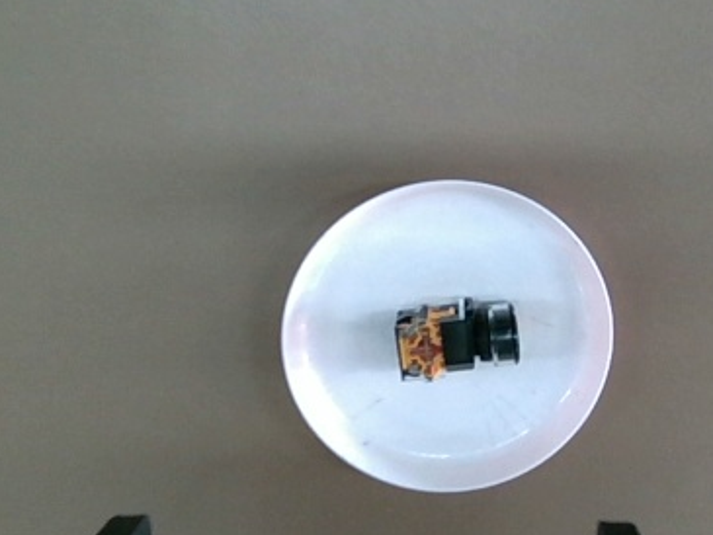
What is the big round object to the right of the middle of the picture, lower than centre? a white plate
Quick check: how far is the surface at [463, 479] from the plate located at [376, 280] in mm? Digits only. 131
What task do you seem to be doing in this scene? You seem to be picking up the small black and orange object or to have just put it down.
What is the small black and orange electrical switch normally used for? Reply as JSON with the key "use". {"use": "turning an electrical circuit on or off"}
